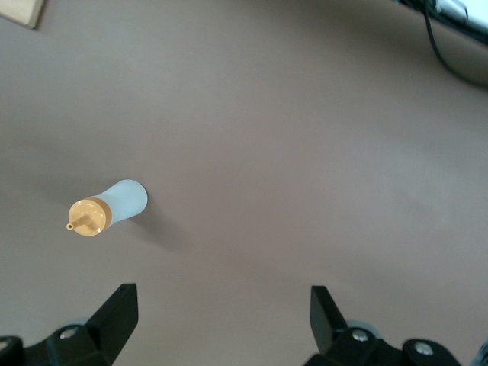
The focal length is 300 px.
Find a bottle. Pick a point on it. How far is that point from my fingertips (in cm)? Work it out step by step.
Where the fingertips would meet: pixel (226, 291), depth ≈ 16.4 cm
Bottle: pixel (94, 213), depth ≈ 41.3 cm
Forward = object depth − fingertip depth = 41.3 − 16.4 = 24.9 cm
Right of the fingertips ≈ -20.3 cm
Down from the fingertips ≈ -1.8 cm
Total distance = √(forward² + right² + down²) = √(24.9² + (-20.3)² + (-1.8)²) = 32.2 cm
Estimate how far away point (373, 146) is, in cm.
53.8
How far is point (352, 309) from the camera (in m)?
0.579
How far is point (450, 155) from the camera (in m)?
0.536
